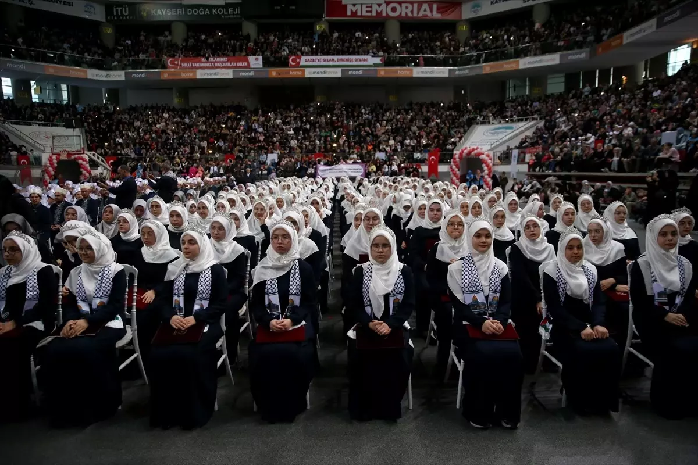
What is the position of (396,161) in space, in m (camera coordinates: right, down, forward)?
(2.38, -3.54, 24.08)

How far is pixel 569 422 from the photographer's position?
11.6 ft

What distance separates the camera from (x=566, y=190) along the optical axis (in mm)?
15367

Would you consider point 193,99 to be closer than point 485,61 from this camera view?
No

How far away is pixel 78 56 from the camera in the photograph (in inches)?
1036

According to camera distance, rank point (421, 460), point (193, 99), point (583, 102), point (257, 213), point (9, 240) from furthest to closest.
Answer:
point (193, 99) → point (583, 102) → point (257, 213) → point (9, 240) → point (421, 460)

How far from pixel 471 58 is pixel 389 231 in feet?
87.5

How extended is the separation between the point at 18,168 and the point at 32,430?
51.9 ft

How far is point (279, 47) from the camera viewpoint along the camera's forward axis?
97.9ft

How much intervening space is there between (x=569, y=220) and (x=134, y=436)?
5.01m

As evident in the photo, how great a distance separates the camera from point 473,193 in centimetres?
1040

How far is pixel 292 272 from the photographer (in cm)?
390

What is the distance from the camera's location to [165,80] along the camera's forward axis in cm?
2839

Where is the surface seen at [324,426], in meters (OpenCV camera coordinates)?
(-0.18, 1.42, 3.55)

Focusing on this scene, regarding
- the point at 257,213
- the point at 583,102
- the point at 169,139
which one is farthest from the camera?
the point at 169,139

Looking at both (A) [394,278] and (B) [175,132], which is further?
(B) [175,132]

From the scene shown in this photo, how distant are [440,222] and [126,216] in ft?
12.0

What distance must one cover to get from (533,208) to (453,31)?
1143 inches

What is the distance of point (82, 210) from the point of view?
7090 mm

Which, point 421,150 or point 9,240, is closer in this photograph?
point 9,240

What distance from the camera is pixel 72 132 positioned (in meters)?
25.5

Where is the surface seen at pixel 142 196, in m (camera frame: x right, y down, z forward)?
(-4.00, -0.70, 9.41)

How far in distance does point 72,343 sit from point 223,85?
31.0 meters
